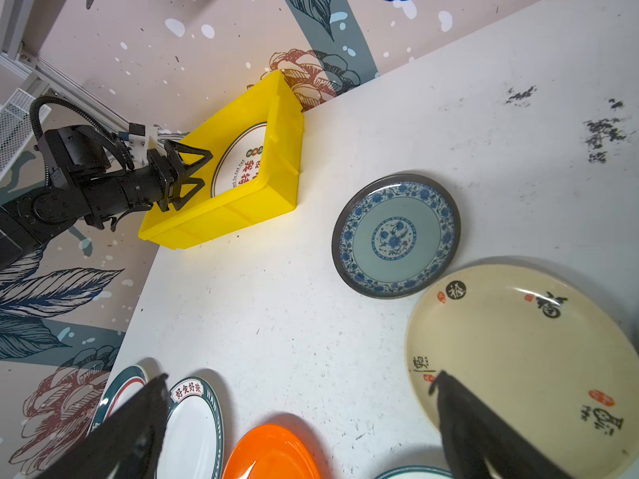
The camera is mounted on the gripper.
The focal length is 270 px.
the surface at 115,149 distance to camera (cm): 40.6
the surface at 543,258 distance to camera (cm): 25.2
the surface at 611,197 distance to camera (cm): 24.3
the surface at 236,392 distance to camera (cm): 37.3
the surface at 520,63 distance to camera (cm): 33.7
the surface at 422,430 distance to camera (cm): 24.8
